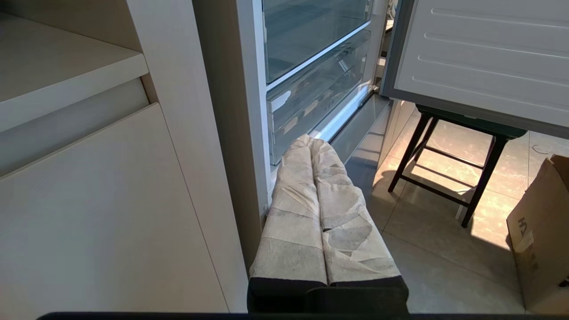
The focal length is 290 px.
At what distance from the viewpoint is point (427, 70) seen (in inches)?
27.59

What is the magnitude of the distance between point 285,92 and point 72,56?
0.30m

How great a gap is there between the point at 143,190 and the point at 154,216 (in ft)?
0.14

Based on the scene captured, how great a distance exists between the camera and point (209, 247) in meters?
0.46

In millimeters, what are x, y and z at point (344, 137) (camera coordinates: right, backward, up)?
(155, -709, 77)

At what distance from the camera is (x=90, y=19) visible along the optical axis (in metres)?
0.26

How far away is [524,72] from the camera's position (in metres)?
0.61

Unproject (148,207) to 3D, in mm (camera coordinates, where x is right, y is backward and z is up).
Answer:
(-151, -325, -45)

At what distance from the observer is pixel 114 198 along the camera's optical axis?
286mm

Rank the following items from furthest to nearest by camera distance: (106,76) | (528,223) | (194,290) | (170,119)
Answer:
(528,223) → (194,290) → (170,119) → (106,76)

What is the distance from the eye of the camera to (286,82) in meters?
0.47

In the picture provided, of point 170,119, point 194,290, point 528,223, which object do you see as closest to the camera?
point 170,119

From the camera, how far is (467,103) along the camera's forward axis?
69.8cm

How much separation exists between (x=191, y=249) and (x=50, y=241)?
0.638ft

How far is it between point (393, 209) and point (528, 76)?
0.90 metres

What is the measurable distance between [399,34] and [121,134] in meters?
0.68

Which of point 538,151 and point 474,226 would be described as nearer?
point 474,226

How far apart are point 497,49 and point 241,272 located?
73.4 cm

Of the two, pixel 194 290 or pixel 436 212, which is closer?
pixel 194 290

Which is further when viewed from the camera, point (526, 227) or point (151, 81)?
point (526, 227)

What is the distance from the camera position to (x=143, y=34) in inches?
9.73

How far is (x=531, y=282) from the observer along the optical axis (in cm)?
106.2

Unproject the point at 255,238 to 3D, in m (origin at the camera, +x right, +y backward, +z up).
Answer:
(-0.052, -0.578, -0.143)
